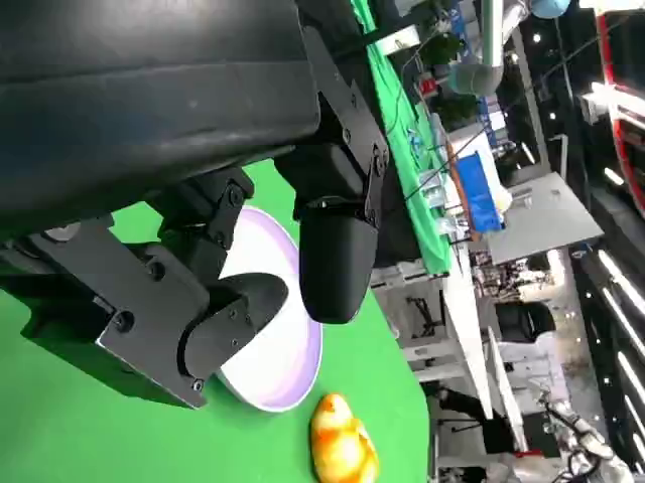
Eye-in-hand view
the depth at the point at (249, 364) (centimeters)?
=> 34.5 centimeters
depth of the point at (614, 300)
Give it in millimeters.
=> 3770 millimeters
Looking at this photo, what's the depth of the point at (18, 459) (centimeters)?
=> 18.4 centimeters
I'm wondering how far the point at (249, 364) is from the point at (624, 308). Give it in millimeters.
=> 4504 millimeters
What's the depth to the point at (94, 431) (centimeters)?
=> 21.7 centimeters
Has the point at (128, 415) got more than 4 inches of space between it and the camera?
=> yep
